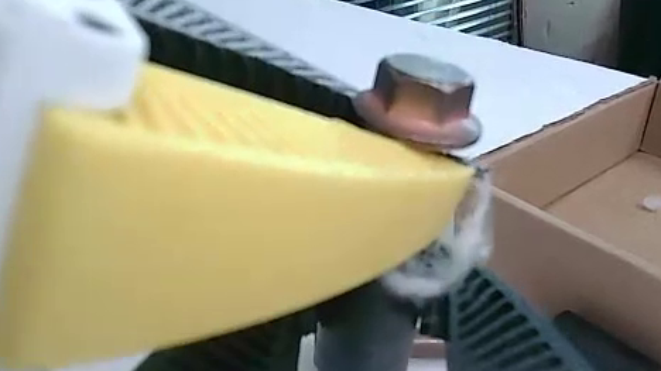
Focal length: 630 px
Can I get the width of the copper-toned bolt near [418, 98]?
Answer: 1.7 cm
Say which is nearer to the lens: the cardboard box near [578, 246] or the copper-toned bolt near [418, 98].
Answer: the copper-toned bolt
